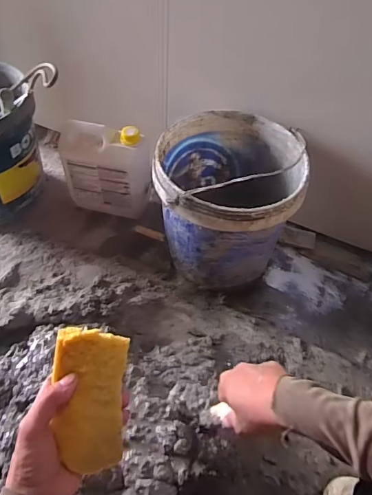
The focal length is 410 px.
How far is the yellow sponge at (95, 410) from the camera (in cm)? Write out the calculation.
Edge pixels: (92, 329), (82, 475)
Actual size ≈ 15.6 cm
Apparent size = √((92 - 82)² + (475 - 329)²) = 146 px
Distance from the camera = focal length × actual size / apparent size = 410 × 15.6 / 146 = 43.8 cm
